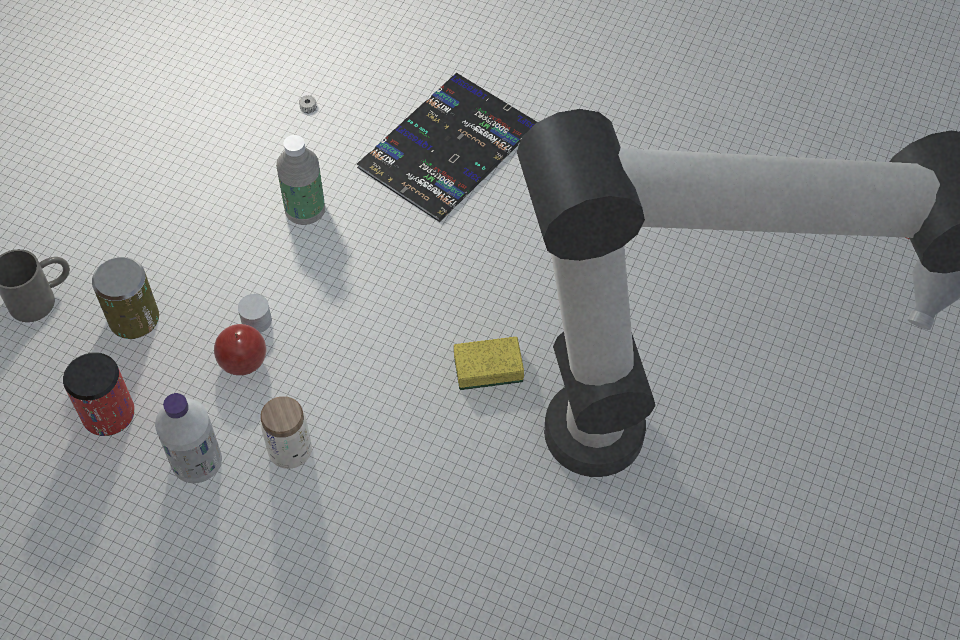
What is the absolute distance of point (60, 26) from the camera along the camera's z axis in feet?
7.546

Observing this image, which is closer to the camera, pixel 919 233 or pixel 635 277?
pixel 919 233

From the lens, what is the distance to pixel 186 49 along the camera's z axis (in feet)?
7.461

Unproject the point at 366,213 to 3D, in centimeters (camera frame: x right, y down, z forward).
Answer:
(-17.5, -16.4, 209.4)

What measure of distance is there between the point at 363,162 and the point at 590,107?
384mm

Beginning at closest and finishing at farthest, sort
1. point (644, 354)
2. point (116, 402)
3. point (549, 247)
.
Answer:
point (549, 247), point (116, 402), point (644, 354)

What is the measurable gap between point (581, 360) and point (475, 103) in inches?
27.27

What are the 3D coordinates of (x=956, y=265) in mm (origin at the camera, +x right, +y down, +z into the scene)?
(521, -60, 1484)

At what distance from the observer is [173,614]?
5.736ft

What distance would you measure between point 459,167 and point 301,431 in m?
0.552

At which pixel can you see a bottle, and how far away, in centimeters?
(188, 439), 175.1 centimeters

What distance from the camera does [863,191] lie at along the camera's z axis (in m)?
1.419

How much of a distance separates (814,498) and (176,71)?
4.023ft

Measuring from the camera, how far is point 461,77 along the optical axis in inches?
87.88

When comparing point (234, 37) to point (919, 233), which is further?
point (234, 37)

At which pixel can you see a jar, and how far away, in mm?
[285,432], 1773 mm

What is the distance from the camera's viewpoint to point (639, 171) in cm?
137.2

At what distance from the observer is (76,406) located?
182.3cm

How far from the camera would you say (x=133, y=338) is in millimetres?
1964
